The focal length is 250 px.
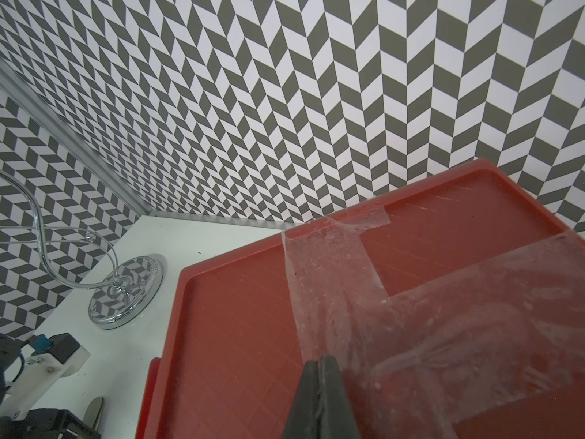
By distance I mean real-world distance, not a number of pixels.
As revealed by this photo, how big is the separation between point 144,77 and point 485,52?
1.473 feet

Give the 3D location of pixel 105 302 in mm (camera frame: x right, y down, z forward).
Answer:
(-368, 152, 477)

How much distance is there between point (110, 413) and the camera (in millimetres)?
355

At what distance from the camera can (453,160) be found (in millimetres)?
307

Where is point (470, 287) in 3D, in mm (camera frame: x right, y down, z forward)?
(88, 31, 121)

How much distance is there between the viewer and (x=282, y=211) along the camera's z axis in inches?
19.95

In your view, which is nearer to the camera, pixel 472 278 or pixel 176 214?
pixel 472 278

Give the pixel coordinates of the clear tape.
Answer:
[334,284]

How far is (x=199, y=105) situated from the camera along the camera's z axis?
0.393 metres

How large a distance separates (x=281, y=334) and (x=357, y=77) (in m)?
0.268

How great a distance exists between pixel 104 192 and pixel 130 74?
0.421 metres

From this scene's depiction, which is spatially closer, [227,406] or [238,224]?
[227,406]

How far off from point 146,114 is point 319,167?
335 mm

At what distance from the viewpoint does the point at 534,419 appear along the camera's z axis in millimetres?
90

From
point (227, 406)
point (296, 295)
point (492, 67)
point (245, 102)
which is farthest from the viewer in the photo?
point (245, 102)

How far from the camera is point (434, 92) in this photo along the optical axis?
0.262 m

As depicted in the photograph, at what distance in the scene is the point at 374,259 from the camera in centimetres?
14.2

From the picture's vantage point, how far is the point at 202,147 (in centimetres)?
46.0
